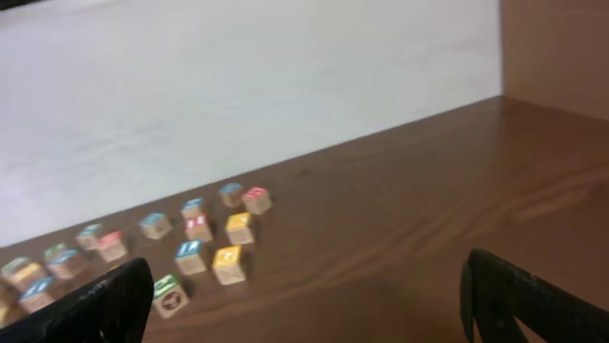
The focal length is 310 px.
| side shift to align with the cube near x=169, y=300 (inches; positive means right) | -5.8 |
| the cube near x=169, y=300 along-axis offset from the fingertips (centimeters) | 17.8 |
